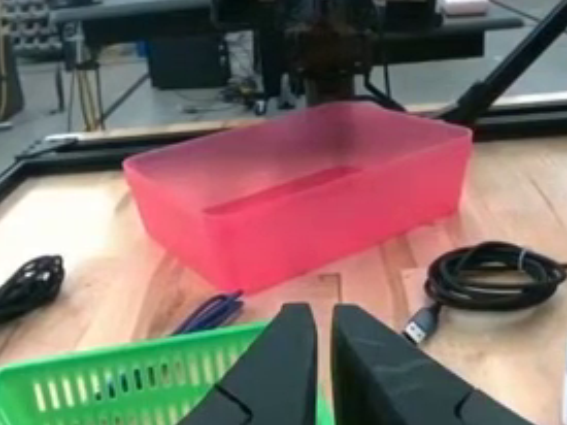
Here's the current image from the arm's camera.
The depth at point <108, 421> is 13 inches.
Between point <341, 17> and point <209, 360>, the one closer to the camera is point <209, 360>.
The distance from the camera to point <495, 186> is 24 inches.
The estimated depth of point <116, 194> from the camera is 28 inches.
Straight-line distance, point <209, 360> to point <335, 240>: 8 inches.
From the viewpoint of this photo, point <335, 240> is 20 inches away.
Point <341, 17> and point <116, 194> are 12 inches apart.
The 3D distance between point <108, 421> and point <495, 186> comes to 17 inches.
